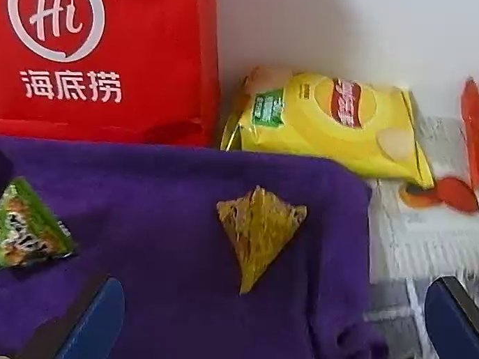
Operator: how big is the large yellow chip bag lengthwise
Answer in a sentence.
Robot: I'd guess 0.164 meters.
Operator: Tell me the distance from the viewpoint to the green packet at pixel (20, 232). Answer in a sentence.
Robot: The green packet at pixel (20, 232) sits about 0.258 meters away.
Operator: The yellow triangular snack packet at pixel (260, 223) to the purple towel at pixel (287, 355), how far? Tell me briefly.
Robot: Estimated: 0.086 meters.
